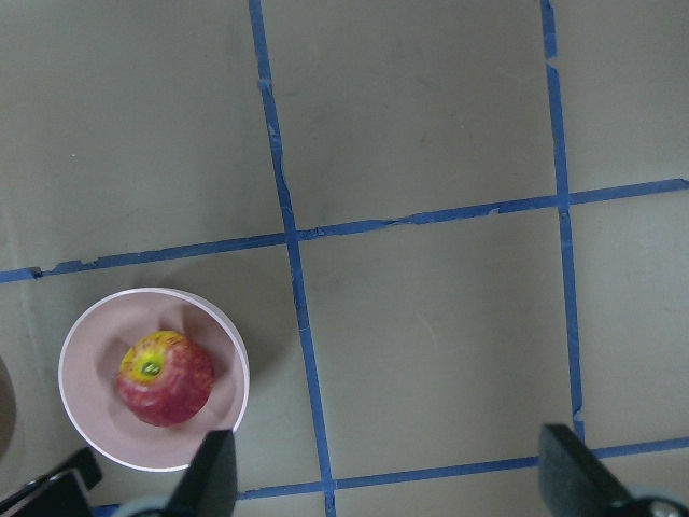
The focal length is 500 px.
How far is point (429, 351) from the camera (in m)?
0.451
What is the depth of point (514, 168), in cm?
42.7
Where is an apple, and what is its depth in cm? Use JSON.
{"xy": [166, 371], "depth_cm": 39.5}
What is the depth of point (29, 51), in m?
0.418
